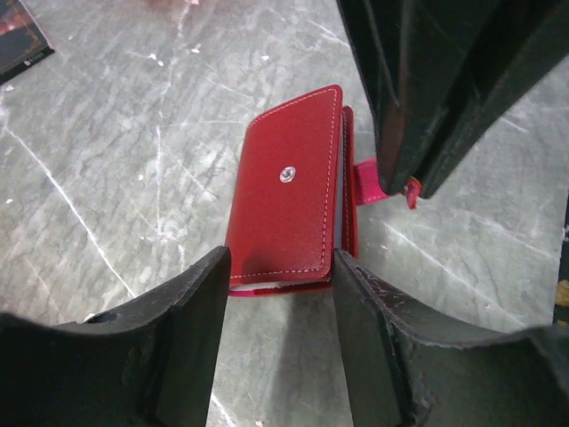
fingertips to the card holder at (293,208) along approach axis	2.2 cm.
